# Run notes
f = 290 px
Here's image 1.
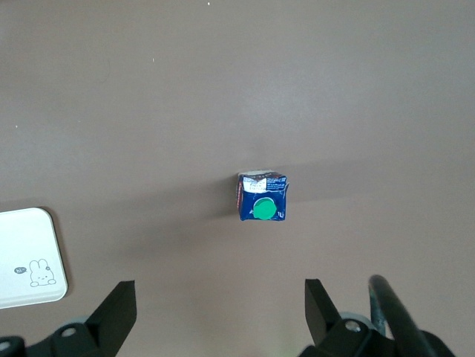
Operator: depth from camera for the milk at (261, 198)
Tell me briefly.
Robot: Around 42.0 cm.
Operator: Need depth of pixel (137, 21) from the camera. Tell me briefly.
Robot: Close to 57.9 cm.
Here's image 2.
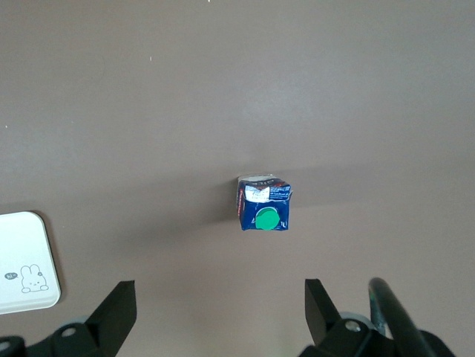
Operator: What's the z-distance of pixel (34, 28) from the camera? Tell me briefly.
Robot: About 55.3 cm.
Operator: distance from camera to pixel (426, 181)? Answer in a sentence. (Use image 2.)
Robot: It's 60.1 cm away.
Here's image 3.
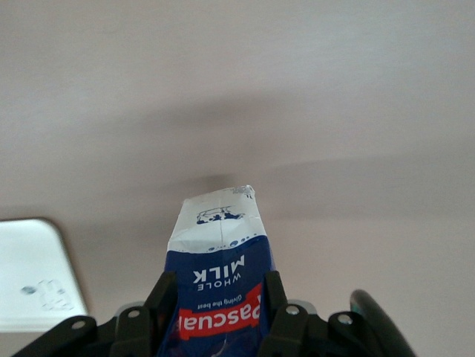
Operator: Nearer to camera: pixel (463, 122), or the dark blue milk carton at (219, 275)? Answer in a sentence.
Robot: That would be the dark blue milk carton at (219, 275).
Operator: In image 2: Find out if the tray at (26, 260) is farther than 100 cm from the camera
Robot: No.
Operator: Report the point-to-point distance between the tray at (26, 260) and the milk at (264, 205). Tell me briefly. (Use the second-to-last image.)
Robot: 56.2 cm
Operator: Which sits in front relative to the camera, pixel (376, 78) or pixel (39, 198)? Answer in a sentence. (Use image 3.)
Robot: I'd say pixel (376, 78).
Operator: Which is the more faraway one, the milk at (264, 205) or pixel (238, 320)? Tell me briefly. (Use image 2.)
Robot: Pixel (238, 320).
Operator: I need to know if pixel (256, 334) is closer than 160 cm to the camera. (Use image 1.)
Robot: Yes.
